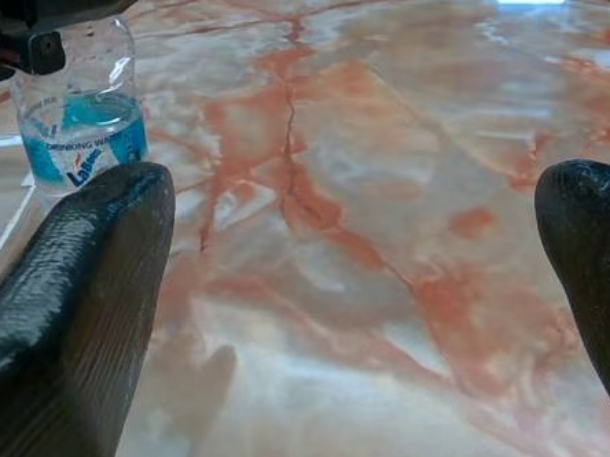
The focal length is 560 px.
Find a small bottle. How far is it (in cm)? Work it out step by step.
Pixel: (81, 104)
Edges: (18, 126), (138, 96)
Apparent size = √((138 − 18)² + (126 − 96)²) = 124 px
True size ≈ 5.0 cm
Distance = focal length × true size ÷ apparent size = 560 × 5.0 ÷ 124 = 22.6 cm
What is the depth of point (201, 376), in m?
0.199
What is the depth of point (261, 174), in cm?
31.3
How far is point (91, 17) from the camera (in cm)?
18.5
